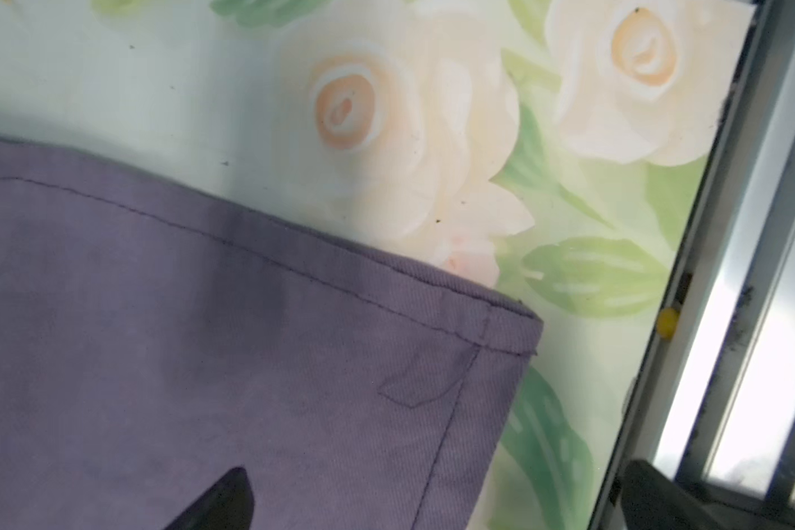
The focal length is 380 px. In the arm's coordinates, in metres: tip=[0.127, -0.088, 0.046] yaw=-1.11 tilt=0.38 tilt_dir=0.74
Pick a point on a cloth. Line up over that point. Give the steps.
Cloth: pixel (134, 338)
Where the gripper would land: (442, 406)
Error right in the image ≈ -0.115 m
Error up in the image ≈ 0.019 m
Image right, in the arm's axes = (cos(yaw), sin(yaw)) = (cos(-1.11), sin(-1.11)) = (0.445, -0.896)
Image up, in the arm's axes = (-sin(yaw), cos(yaw)) = (0.896, 0.445)
Move = error right × image right + error up × image up = -0.115 × (0.445, -0.896) + 0.019 × (0.896, 0.445) = (-0.034, 0.111) m
Goal = tip + move = (0.127, -0.088) + (-0.034, 0.111) = (0.093, 0.023) m
Distance to move = √((-0.034)² + 0.111²) = 0.116 m
Lined up already (within 0.02 m)? 0.116 ≥ 0.02, so no
